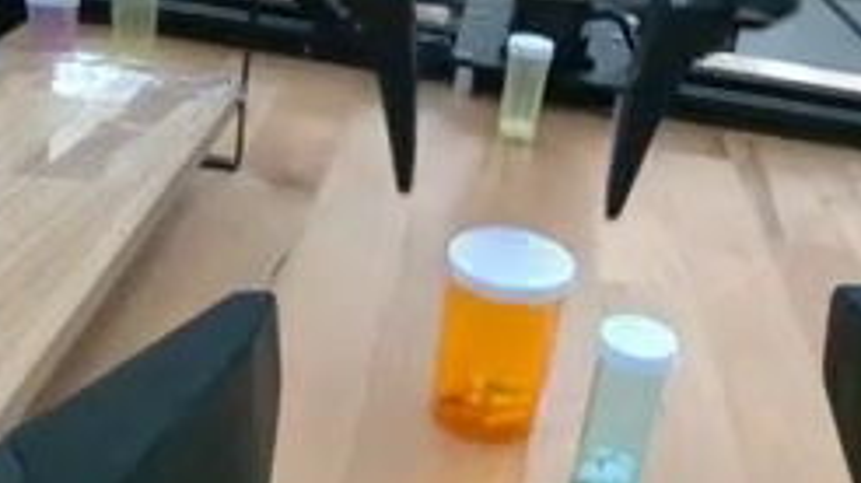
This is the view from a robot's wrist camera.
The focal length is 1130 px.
Is the wide amber bottle at pixel x=502, y=355 narrow enough for a parallel gripper with a 2 centimeters stroke?
Answer: no
The location of the wide amber bottle at pixel x=502, y=355: how do I move the small greenish bottle at pixel x=628, y=411 there, using the camera's left/right, up/down and forward/back?
Answer: left 4.1 centimeters / up 1.4 centimeters / forward 2.5 centimeters
